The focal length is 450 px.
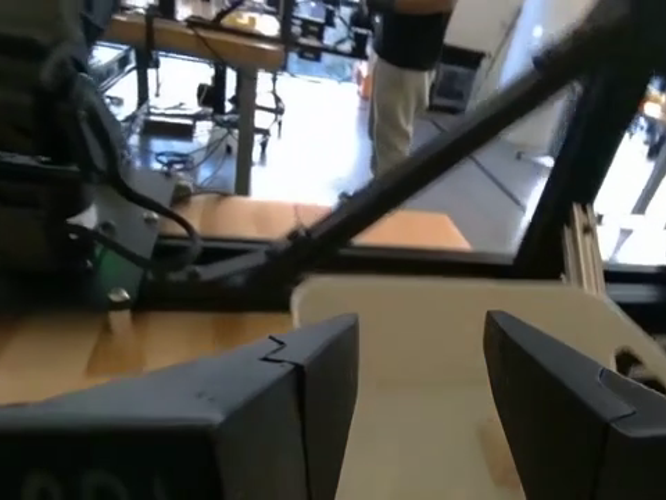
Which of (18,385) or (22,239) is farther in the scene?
(22,239)

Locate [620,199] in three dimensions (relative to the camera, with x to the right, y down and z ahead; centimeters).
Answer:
(217.9, -38.5, 318.2)

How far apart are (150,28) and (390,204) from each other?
131.7 centimetres

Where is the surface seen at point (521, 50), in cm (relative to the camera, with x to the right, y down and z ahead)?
(176.6, -187.2, 405.7)

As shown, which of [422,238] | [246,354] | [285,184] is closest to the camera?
[246,354]

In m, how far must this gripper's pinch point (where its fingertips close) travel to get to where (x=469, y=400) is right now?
0.194

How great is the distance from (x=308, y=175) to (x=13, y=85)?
244.1cm

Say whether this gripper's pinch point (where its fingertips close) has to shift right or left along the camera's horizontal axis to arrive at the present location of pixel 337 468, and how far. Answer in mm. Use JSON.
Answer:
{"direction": "left", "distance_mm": 21}

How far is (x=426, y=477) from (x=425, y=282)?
0.338 feet

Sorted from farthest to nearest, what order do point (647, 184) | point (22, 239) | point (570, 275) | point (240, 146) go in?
point (647, 184) → point (240, 146) → point (570, 275) → point (22, 239)

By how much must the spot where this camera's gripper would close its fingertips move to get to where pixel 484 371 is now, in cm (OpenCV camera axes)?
(7.7, 5.9, 17.4)

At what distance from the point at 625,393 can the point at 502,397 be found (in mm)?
30

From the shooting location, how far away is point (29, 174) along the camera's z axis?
0.270 m

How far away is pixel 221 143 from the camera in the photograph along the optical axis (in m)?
2.504

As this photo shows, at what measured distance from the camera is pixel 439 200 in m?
2.750

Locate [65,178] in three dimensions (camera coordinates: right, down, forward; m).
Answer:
(-0.154, -0.041, 0.277)

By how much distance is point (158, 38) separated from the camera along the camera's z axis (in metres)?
1.362

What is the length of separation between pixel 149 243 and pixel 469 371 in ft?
0.791

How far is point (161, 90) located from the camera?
2.813 meters

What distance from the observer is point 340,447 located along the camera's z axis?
83mm

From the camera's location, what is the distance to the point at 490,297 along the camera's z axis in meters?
0.256

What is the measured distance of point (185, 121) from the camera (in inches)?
97.83

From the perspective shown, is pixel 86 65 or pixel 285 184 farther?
pixel 285 184

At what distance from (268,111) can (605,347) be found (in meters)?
3.035

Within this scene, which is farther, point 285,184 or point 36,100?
point 285,184

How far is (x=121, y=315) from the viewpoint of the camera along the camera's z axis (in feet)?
0.962

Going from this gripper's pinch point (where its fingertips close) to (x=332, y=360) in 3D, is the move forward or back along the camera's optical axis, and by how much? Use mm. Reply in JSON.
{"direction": "back", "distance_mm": 28}
